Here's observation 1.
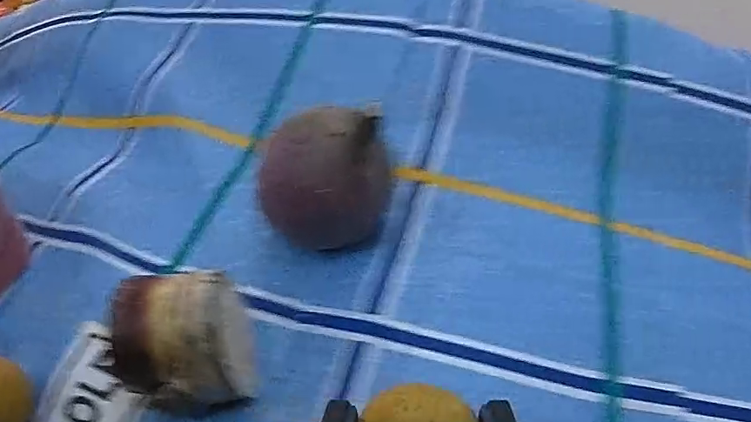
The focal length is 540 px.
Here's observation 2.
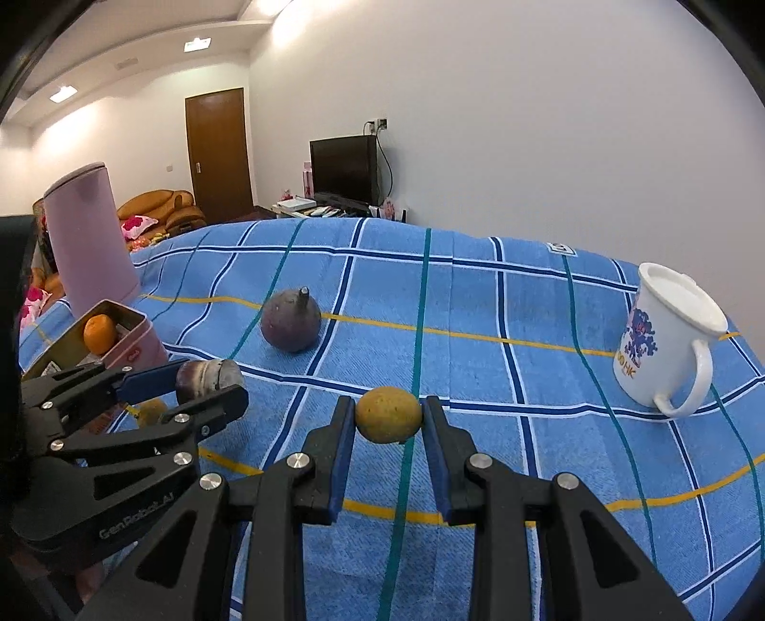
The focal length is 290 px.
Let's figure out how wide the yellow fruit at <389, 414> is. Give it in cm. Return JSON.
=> {"estimate_cm": 2.6}
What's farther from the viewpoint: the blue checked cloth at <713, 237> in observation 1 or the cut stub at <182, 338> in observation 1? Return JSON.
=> {"estimate": "blue checked cloth"}
